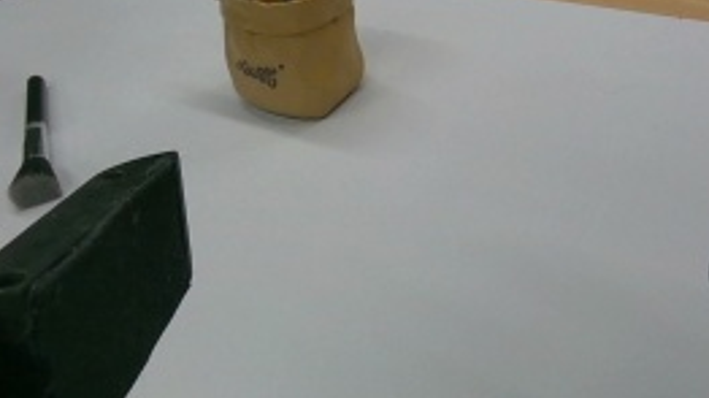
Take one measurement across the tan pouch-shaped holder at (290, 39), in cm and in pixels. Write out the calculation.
True size ≈ 7.8 cm
Opposite edges: (224, 46), (356, 32)
Size in the image = √((356 − 224)² + (46 − 32)²) = 133 px
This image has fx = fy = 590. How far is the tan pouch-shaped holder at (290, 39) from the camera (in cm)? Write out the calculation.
Distance from the camera = focal length × true size ÷ size in the image = 590 × 7.8 ÷ 133 = 34.6 cm
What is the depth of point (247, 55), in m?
0.338
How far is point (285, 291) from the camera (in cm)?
25.2
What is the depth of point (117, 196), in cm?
7.5
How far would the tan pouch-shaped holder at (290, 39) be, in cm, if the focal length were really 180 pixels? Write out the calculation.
Distance from the camera = focal length × true size ÷ size in the image = 180 × 7.8 ÷ 133 = 10.6 cm
